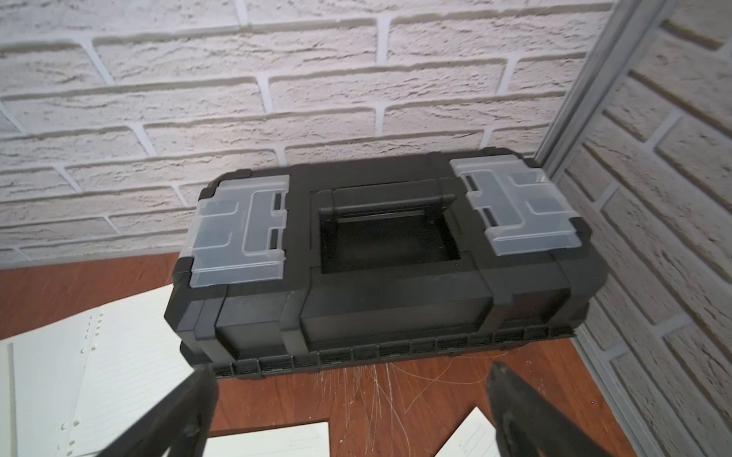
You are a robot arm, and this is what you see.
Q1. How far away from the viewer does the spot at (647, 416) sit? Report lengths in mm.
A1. Its depth is about 324 millimetres.

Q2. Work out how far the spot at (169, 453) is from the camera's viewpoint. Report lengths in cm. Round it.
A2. The depth is 8 centimetres.

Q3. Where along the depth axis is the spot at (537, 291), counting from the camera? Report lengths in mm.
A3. Maybe 239 millimetres.

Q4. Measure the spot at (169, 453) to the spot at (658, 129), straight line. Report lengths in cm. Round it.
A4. Around 45 centimetres, point to point.

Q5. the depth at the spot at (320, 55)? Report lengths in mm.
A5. It's 291 millimetres away.

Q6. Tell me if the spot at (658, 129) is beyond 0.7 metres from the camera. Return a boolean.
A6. false

